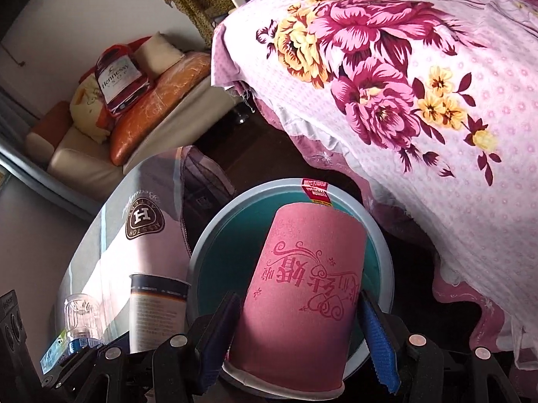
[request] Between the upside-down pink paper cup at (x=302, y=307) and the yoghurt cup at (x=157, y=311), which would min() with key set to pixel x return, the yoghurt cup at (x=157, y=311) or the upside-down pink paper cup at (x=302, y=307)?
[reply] The yoghurt cup.
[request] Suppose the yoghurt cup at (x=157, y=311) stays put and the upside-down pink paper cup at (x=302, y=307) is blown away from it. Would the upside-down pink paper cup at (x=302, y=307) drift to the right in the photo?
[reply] Yes.
